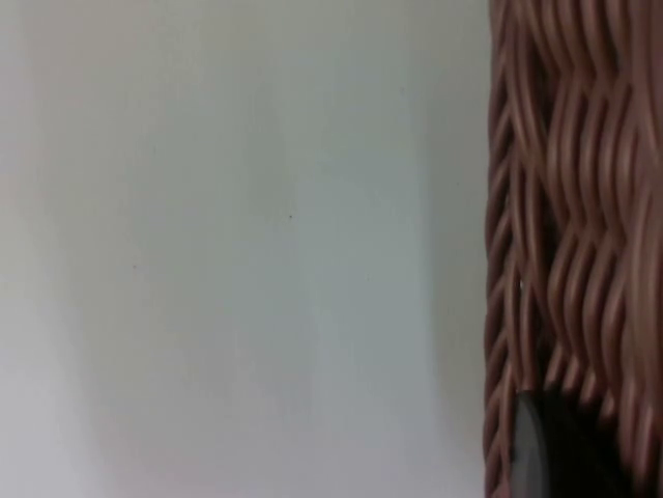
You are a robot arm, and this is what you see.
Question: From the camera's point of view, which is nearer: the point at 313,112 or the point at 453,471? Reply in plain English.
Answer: The point at 313,112.

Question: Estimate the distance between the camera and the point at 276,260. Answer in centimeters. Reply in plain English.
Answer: It's about 25.3 cm away.

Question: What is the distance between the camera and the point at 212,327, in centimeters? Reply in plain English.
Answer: It's about 24.8 cm away.

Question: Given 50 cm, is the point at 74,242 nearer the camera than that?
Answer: yes

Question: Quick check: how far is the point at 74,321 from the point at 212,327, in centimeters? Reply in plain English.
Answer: Around 5.0 cm, point to point.

